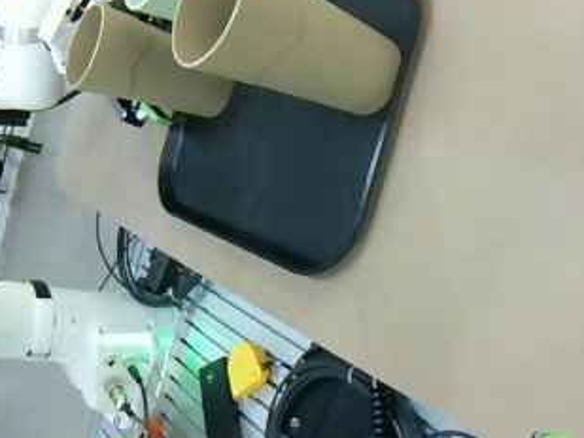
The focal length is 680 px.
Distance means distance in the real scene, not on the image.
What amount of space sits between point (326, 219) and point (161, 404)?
0.544 metres

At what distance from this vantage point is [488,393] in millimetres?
403

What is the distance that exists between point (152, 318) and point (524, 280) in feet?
2.279

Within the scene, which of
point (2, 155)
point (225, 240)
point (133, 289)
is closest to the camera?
point (225, 240)

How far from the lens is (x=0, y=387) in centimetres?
432.8

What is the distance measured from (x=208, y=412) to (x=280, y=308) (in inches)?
13.10

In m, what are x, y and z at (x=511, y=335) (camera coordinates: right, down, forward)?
(0.135, 0.071, 0.399)

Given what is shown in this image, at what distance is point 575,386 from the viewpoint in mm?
359

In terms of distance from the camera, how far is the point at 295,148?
1.949 feet

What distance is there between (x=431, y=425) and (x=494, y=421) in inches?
8.53

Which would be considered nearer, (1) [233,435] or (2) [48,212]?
(1) [233,435]

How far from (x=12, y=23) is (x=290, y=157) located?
0.463m

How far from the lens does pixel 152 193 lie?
2.603ft

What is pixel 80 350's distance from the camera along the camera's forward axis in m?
0.953

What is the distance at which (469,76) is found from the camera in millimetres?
461

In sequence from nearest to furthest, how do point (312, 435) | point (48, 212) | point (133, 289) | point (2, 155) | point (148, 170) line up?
point (312, 435) < point (148, 170) < point (133, 289) < point (48, 212) < point (2, 155)

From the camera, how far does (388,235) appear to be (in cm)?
49.4

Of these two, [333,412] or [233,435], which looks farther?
[233,435]

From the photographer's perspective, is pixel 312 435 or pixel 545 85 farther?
pixel 312 435

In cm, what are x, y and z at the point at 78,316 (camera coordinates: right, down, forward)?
(-31.2, 13.8, 95.2)

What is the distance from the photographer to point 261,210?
2.025ft

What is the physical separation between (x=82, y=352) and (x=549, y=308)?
748mm

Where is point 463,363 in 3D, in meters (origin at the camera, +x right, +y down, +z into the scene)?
(0.111, 0.093, 0.422)
